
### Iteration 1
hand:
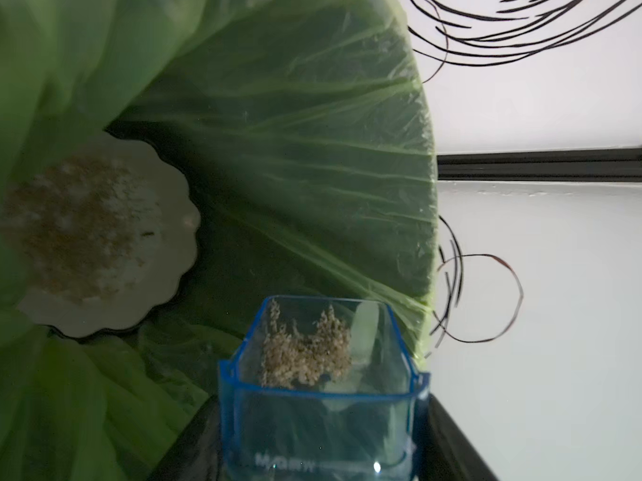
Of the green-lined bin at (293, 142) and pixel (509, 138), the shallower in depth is the green-lined bin at (293, 142).

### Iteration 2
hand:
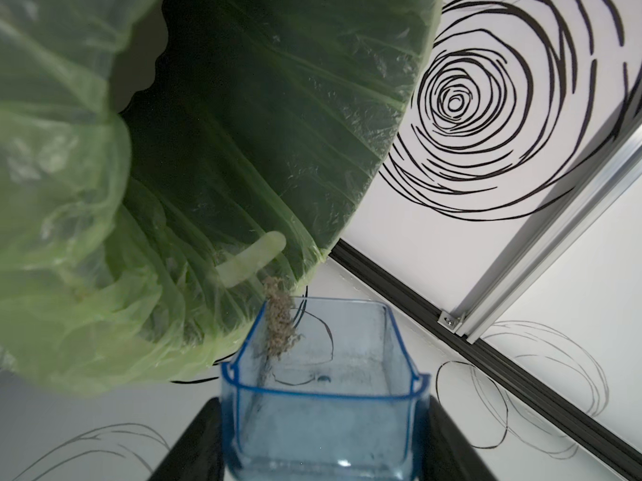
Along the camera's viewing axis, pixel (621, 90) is 0.306 m out.
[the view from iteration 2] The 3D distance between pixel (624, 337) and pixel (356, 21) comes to 0.495 m.
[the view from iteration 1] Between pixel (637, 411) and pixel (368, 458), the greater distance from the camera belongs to pixel (637, 411).
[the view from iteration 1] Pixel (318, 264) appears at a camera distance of 0.209 m.
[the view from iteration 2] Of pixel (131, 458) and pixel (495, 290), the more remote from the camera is pixel (495, 290).
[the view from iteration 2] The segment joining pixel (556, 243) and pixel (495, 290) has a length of 0.103 m.
